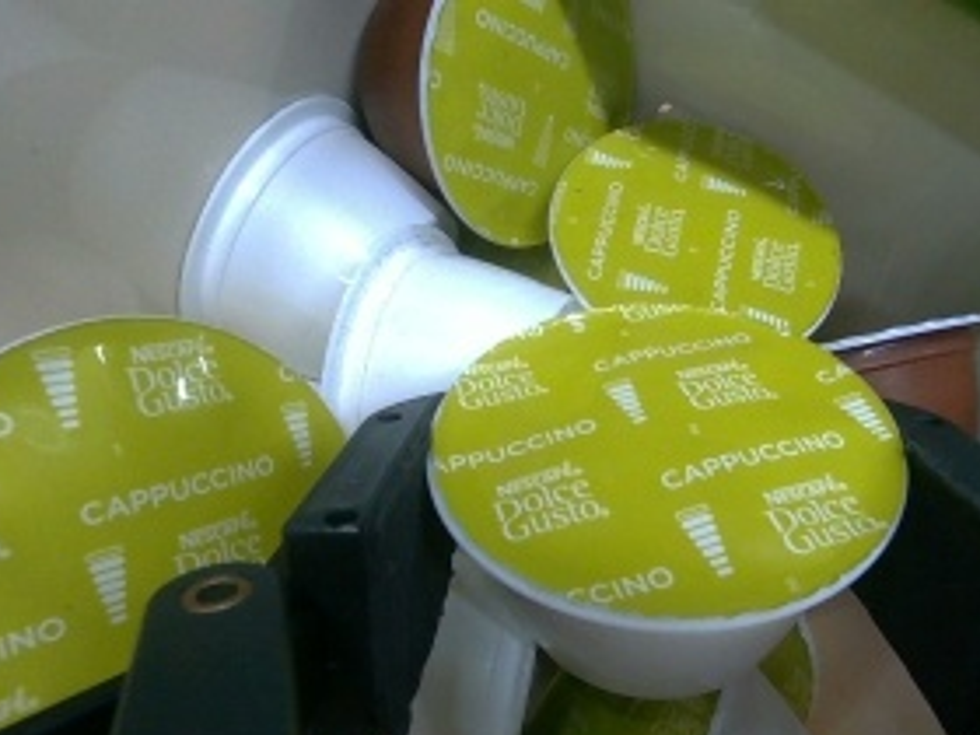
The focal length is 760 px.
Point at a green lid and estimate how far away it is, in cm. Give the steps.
Position in the image: (691, 222)
Opposite edges: (556, 202), (836, 240)
Apparent size = sqrt((836 - 556)^2 + (240 - 202)^2) = 283 px
Physical size ≈ 5.2 cm
Distance = focal length * physical size / apparent size = 760 * 5.2 / 283 = 14.0 cm
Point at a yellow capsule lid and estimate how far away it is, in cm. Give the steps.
Position in the image: (670, 449)
Opposite edges: (432, 447), (903, 476)
Apparent size = sqrt((903 - 432)^2 + (476 - 447)^2) = 472 px
Physical size ≈ 4.8 cm
Distance = focal length * physical size / apparent size = 760 * 4.8 / 472 = 7.7 cm
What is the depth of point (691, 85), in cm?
14.7
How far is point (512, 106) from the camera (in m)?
0.126
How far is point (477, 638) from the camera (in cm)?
9.5
